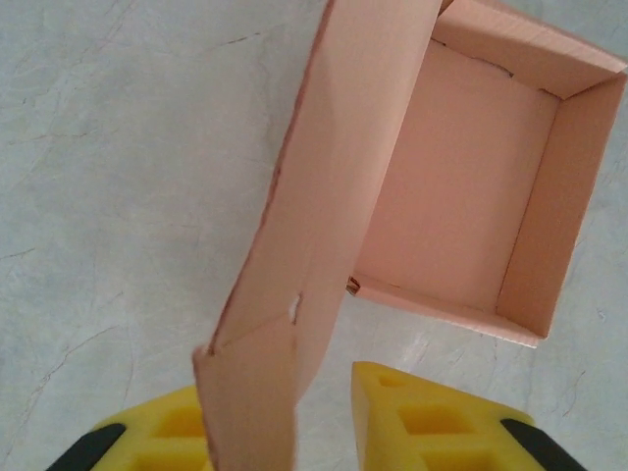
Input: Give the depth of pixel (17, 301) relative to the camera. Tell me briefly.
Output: Somewhere near 7.4 inches.
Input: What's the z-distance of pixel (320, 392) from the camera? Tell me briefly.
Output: Approximately 8.7 inches.
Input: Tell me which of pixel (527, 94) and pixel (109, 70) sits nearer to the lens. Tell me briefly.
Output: Pixel (109, 70) is in front.
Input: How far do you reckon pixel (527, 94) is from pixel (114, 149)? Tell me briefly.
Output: Around 9.4 inches.
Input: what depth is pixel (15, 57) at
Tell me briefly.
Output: About 7.2 inches from the camera.
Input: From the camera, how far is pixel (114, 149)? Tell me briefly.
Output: Roughly 7.6 inches.
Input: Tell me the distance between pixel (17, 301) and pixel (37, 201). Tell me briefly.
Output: 2.0 inches
